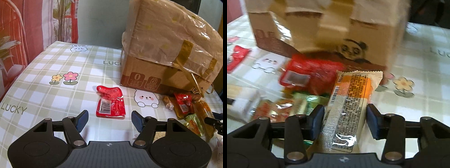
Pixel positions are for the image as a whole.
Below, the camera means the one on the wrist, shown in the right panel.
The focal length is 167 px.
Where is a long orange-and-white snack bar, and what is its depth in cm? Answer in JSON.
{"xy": [349, 104], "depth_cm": 13.1}
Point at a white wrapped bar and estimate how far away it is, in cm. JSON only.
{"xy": [234, 100], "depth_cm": 19.0}
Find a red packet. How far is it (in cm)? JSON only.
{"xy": [309, 75], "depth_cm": 22.8}
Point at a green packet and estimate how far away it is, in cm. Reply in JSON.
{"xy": [305, 101], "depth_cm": 18.9}
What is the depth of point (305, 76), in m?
0.226
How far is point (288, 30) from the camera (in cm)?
18.6
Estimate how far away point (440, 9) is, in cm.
103.5
